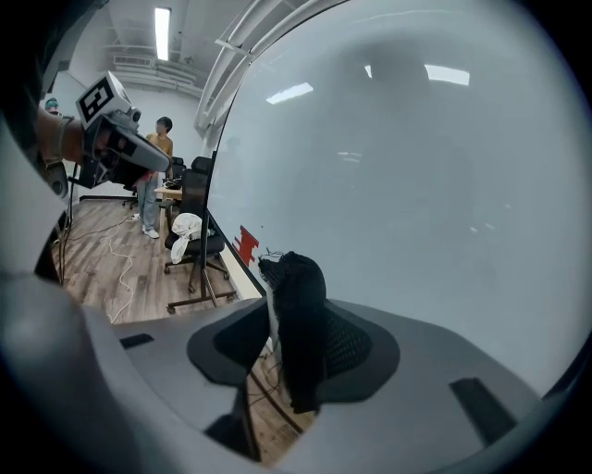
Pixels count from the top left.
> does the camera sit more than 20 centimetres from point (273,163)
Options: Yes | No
Yes
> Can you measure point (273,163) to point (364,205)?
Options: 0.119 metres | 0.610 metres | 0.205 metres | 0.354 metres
0.205 metres
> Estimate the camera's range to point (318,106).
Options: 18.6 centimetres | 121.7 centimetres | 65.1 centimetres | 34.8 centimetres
18.6 centimetres
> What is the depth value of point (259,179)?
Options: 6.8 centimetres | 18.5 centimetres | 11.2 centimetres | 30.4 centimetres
30.4 centimetres
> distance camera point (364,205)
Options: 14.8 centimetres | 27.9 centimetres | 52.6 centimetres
14.8 centimetres
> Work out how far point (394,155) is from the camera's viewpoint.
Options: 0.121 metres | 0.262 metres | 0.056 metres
0.121 metres
